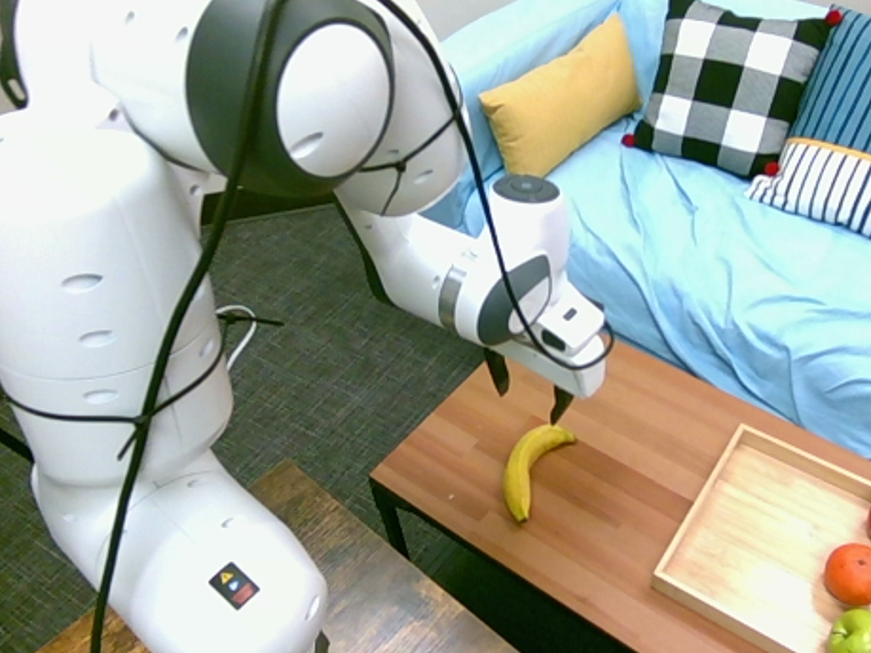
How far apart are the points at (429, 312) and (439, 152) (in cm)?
26.2
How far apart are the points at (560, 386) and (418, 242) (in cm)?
27.5
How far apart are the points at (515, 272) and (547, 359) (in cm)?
19.4
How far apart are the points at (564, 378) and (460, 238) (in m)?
0.232
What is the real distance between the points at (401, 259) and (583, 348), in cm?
23.2
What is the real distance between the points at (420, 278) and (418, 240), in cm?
4.0
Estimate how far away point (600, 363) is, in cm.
88.8
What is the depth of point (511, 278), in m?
0.732
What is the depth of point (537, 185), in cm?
77.2
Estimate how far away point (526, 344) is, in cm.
91.6
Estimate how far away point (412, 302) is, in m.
0.777
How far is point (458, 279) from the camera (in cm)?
73.6
